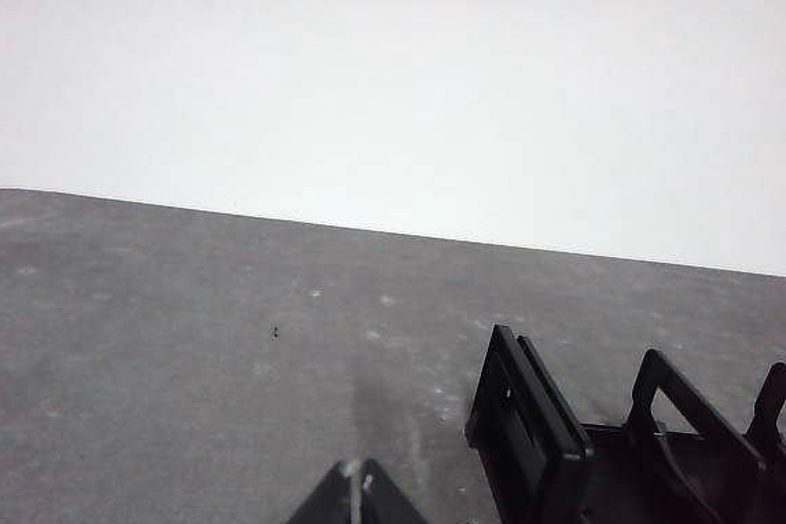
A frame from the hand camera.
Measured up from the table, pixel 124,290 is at 0 mm.
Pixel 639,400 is 43 mm above the table.
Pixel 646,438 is 23 mm above the table.
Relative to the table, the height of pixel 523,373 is 79 mm.
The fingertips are 143 mm off the table.
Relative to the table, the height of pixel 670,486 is 15 mm.
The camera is 225 mm above the table.
